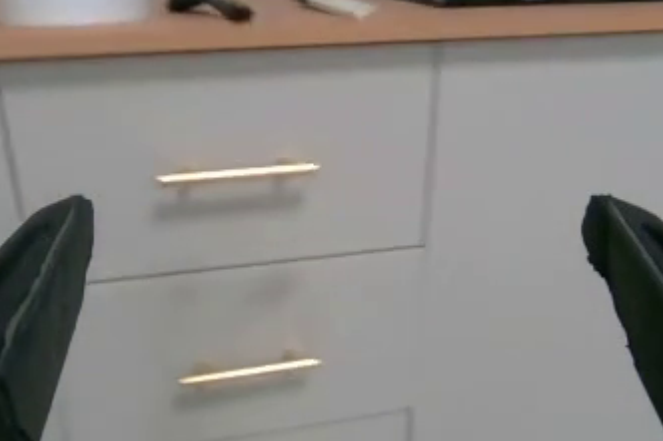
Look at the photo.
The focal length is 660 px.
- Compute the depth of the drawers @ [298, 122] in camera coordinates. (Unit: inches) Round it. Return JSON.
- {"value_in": 25}
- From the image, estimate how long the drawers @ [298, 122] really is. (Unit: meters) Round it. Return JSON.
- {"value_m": 0.39}
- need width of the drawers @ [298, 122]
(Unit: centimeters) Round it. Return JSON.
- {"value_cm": 21}
